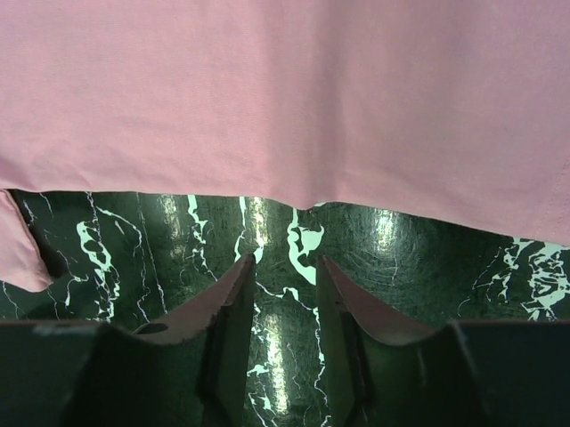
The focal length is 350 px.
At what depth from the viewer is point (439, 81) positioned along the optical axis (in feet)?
0.534

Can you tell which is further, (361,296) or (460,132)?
(460,132)

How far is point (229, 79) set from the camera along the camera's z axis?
0.187 metres

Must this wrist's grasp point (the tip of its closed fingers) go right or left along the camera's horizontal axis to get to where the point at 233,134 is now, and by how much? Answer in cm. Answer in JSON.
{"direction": "left", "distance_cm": 3.0}

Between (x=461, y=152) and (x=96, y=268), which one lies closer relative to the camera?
(x=461, y=152)

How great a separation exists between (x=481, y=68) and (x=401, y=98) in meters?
0.036

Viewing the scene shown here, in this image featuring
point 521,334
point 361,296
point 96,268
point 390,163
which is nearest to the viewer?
point 521,334

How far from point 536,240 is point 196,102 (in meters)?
0.197

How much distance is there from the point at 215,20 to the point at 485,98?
137 millimetres

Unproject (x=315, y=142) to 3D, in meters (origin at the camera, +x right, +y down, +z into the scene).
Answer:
(0.015, -0.040, 0.189)

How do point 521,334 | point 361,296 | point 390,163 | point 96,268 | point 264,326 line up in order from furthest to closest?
point 96,268
point 264,326
point 390,163
point 361,296
point 521,334

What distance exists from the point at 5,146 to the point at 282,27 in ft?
0.711

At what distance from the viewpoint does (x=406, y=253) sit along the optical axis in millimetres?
205

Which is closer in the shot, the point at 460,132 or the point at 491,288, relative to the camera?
the point at 460,132

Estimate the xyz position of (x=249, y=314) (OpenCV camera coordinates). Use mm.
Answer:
(-14, 35, 126)

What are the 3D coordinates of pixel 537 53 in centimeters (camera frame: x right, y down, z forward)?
(10.8, -7.1, 14.9)

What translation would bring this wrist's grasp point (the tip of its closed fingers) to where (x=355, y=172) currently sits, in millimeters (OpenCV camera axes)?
(38, -44, 41)

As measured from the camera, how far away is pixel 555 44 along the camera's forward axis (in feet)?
0.479

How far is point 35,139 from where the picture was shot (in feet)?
0.776

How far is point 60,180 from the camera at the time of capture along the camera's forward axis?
244 mm

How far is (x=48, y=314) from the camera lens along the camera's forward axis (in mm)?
320

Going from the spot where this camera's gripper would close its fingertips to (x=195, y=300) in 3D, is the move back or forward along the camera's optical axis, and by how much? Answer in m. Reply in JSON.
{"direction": "back", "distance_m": 0.053}

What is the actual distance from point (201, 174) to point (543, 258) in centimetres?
19.9

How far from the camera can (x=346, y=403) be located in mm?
75

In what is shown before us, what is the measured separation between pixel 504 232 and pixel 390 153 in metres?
0.073

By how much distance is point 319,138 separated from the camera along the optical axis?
188 millimetres

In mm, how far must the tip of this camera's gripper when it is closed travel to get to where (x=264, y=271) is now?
91
